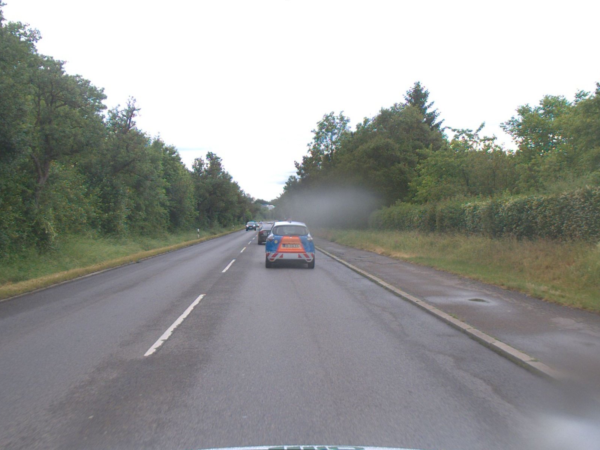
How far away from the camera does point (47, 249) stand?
25600mm

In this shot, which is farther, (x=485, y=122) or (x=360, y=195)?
(x=360, y=195)

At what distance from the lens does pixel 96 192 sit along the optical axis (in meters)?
35.1

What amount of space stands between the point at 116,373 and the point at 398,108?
52454 mm

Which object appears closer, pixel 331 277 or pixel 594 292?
pixel 594 292

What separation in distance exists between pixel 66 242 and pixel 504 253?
18.7m

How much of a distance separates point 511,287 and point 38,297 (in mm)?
10486

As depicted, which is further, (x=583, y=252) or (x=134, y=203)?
(x=134, y=203)

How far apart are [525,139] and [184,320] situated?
3114cm

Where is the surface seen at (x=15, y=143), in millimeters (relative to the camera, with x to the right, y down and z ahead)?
(-7998, -2170, 16794)

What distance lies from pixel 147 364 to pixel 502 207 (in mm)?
18839

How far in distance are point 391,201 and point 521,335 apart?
4317cm

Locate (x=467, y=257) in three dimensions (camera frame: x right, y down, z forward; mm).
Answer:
(6142, 1146, 22331)

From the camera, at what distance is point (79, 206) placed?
108 ft

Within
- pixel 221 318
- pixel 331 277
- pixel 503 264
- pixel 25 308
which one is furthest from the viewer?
pixel 503 264

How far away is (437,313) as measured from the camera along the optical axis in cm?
1036

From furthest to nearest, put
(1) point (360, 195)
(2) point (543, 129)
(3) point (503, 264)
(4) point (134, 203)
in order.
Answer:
1. (1) point (360, 195)
2. (4) point (134, 203)
3. (2) point (543, 129)
4. (3) point (503, 264)

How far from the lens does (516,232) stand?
2157 centimetres

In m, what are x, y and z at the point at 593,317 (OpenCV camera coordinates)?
(4.35, 1.31, 9.12)

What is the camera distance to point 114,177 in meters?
36.6

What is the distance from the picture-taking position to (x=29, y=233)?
80.3 ft

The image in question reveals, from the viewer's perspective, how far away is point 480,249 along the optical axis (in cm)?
2249

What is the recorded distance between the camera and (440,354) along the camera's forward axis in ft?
23.6
